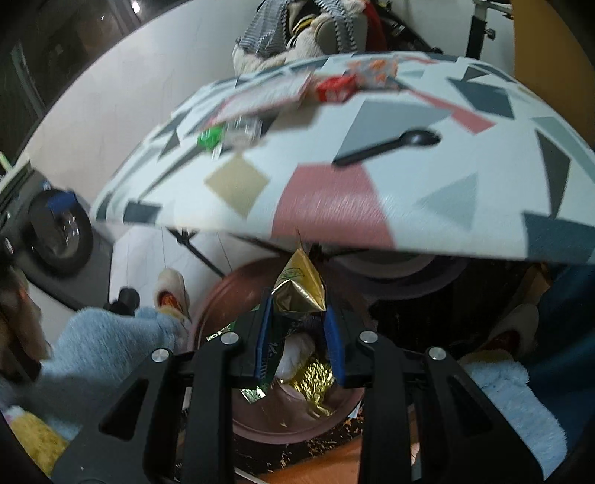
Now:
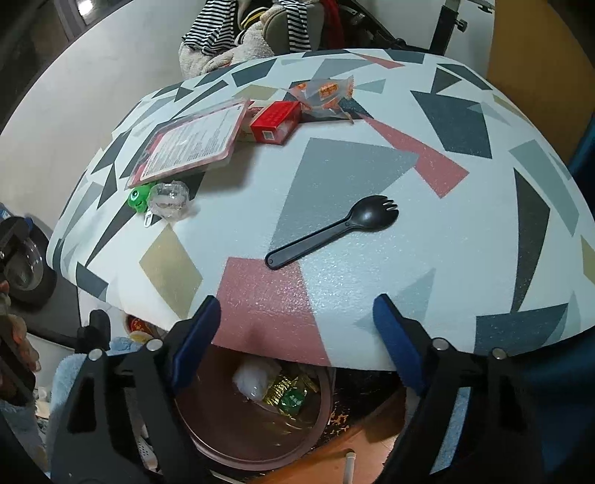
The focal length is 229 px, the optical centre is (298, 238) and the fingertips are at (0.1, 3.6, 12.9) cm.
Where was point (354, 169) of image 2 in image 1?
[402, 116]
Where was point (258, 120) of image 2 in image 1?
[321, 85]
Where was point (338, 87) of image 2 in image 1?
[386, 63]
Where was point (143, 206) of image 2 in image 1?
[213, 141]
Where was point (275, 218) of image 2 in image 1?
[339, 143]
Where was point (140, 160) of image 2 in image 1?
[208, 117]
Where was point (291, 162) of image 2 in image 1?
[350, 113]
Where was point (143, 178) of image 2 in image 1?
[216, 123]
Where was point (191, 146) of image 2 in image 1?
[265, 98]
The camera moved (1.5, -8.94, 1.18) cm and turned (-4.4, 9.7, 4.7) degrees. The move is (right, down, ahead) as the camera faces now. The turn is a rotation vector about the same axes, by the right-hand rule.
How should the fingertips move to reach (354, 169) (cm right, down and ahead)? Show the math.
In image 1: (402, 116)
Lens distortion: too large to triangulate
Depth ≈ 18.6 cm
Right of the camera ≈ 4.8 cm
Down from the camera ≈ -5.9 cm
From the fingertips = (right, down, depth) − fingertips = (4.8, -5.9, 18.6) − (0.1, 3.6, 12.9) = (4.7, -9.5, 5.7) cm
If I closed now, would that point be between the fingertips? no
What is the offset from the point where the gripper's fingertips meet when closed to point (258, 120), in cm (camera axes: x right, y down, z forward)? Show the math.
In image 1: (321, 85)
Lens distortion: too large to triangulate
Depth ≈ 21.4 cm
Right of the camera ≈ -4.1 cm
Down from the camera ≈ -12.2 cm
From the fingertips = (right, down, depth) − fingertips = (-4.1, -12.2, 21.4) − (0.1, 3.6, 12.9) = (-4.2, -15.8, 8.5) cm
If I closed now, would that point be between the fingertips? no
